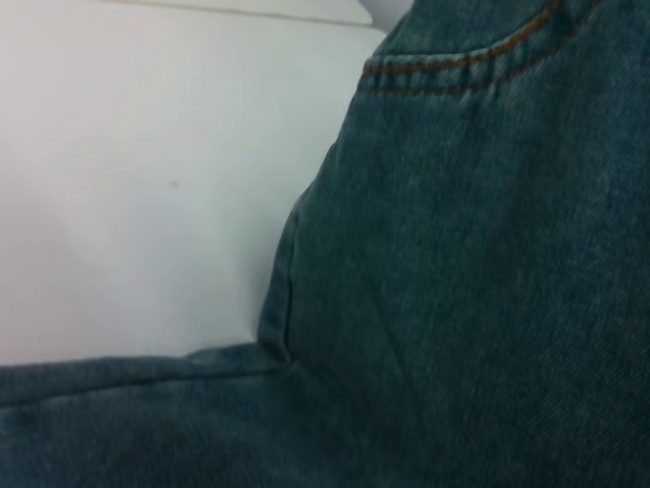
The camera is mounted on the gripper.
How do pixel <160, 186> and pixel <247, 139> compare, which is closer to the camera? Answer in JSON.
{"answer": "pixel <160, 186>"}
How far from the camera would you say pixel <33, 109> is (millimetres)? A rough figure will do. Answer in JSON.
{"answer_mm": 278}
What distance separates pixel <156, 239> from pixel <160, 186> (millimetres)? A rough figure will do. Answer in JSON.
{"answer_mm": 35}
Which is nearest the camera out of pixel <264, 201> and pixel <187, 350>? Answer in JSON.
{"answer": "pixel <187, 350>"}
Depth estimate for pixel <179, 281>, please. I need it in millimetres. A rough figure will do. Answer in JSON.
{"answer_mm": 253}
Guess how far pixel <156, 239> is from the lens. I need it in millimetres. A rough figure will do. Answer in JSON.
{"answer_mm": 264}
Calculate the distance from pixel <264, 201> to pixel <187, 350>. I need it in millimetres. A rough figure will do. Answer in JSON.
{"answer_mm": 113}
